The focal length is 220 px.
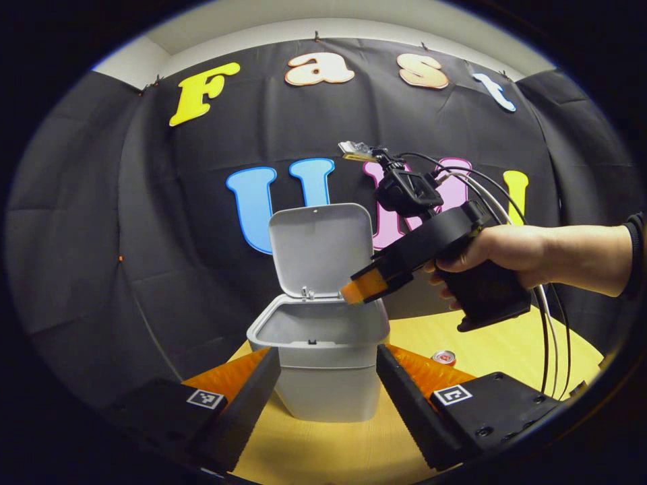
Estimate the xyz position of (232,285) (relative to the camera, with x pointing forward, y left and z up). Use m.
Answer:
(0.710, 0.328, -0.175)

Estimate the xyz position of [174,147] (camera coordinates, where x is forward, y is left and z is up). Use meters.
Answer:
(0.553, 0.520, 0.380)

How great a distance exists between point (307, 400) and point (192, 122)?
931mm

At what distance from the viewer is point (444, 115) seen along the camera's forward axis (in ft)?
1.661

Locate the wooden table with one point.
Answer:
(501, 350)

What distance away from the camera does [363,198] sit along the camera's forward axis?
0.606 m

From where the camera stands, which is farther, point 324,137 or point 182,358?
point 182,358

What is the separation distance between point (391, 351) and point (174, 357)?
971 mm

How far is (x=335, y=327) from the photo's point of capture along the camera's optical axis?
45.4 centimetres

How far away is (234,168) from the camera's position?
1.903 feet

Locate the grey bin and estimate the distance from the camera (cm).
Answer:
(327, 390), 26.4 cm

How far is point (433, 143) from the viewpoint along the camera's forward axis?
0.538 meters

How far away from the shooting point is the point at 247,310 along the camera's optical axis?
73.9cm

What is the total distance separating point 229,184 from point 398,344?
2.529 ft

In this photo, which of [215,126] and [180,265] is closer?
[215,126]

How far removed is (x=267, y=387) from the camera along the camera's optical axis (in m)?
0.103

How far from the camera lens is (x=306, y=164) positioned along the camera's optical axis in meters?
0.579

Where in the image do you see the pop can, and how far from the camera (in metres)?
(444, 356), 0.353 metres

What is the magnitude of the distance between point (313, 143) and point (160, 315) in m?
0.874

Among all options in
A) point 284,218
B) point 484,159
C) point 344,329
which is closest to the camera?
point 284,218
